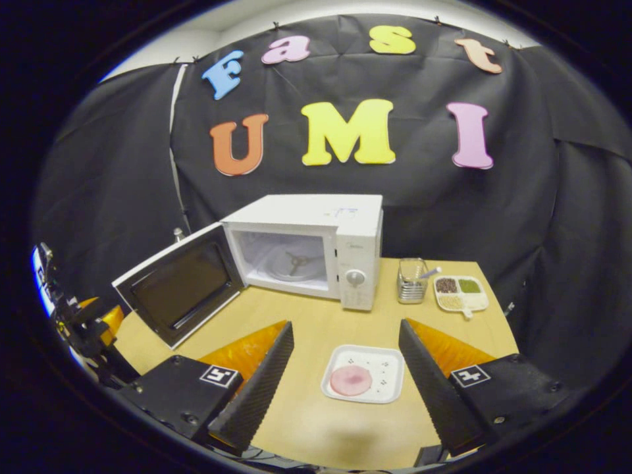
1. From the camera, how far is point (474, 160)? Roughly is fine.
55 centimetres
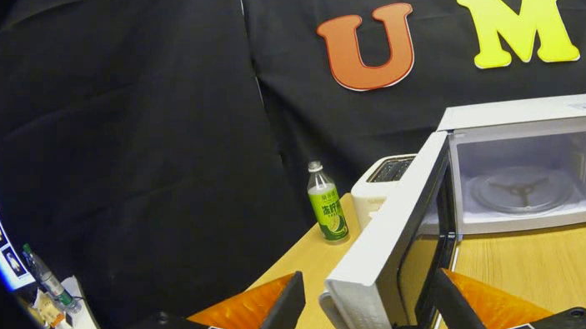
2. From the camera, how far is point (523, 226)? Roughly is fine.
32 centimetres
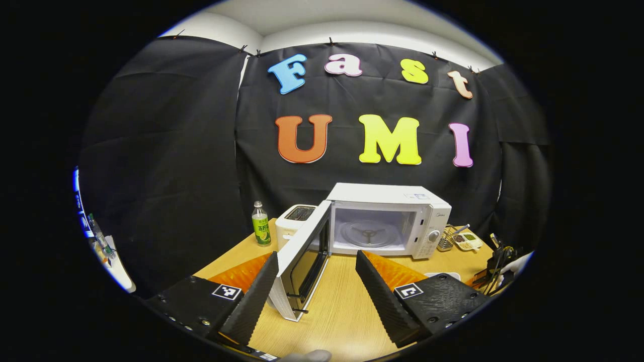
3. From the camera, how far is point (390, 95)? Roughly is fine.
69 centimetres
